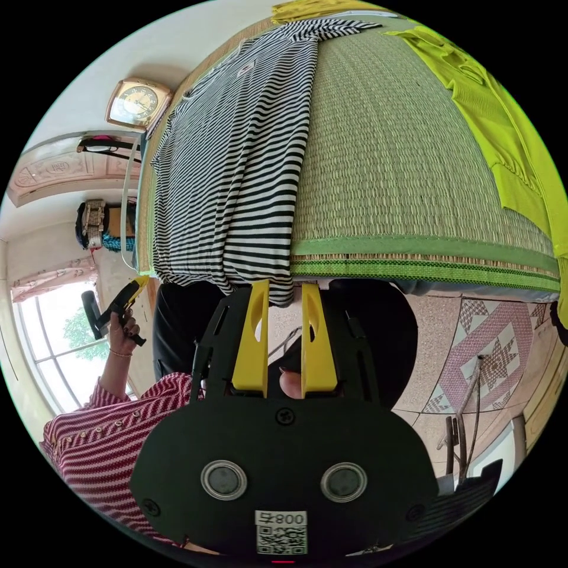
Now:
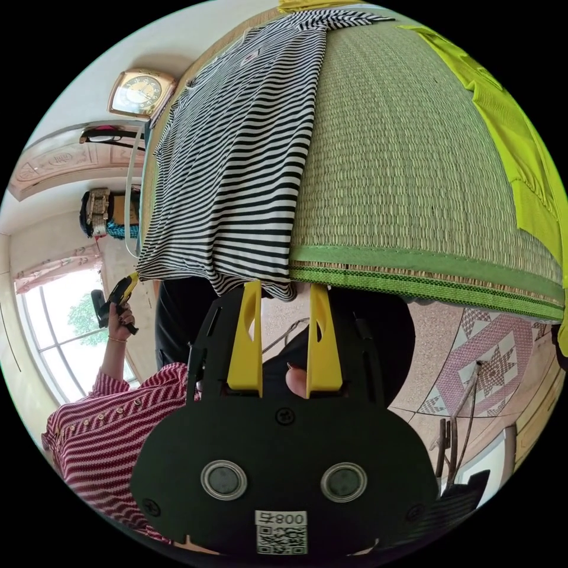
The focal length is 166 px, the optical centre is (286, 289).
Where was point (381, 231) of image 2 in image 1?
[377, 220]
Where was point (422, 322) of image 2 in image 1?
[421, 322]
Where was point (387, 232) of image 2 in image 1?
[382, 221]
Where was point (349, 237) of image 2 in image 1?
[347, 229]
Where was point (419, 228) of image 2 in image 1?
[411, 216]
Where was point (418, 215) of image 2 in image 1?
[409, 204]
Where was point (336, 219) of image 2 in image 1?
[335, 213]
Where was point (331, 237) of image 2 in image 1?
[330, 230]
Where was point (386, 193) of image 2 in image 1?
[378, 187]
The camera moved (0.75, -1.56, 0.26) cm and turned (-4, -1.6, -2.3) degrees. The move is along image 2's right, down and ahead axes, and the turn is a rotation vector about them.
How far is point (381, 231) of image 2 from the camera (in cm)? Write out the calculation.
Match in image 1: (377, 220)
Lens distortion: too large to triangulate
Depth ≈ 9.8 cm
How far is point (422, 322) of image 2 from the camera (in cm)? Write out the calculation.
Match in image 1: (421, 322)
Lens distortion: too large to triangulate
Depth ≈ 49.8 cm
